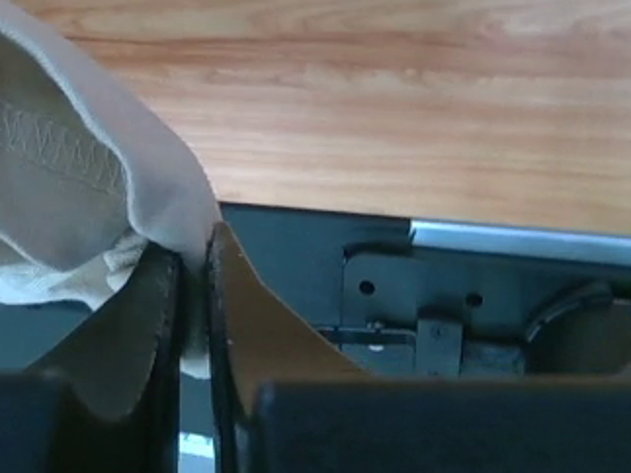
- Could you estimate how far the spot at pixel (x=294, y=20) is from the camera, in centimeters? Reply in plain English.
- The camera is separated from the spot at pixel (x=294, y=20) by 28.0 centimeters.
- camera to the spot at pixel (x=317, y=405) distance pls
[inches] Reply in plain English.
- From the viewpoint of this photo, the spot at pixel (x=317, y=405) is 1.4 inches away.
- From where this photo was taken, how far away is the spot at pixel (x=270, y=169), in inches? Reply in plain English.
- Looking through the camera, the spot at pixel (x=270, y=169) is about 12.1 inches away.
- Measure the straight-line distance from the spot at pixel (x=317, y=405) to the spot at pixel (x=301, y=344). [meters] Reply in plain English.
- The distance of the spot at pixel (x=317, y=405) from the spot at pixel (x=301, y=344) is about 0.056 meters.
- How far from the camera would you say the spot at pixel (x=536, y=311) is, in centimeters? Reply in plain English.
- The z-distance from the camera to the spot at pixel (x=536, y=311) is 30.0 centimeters.
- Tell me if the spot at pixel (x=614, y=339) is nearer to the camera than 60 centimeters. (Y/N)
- Y
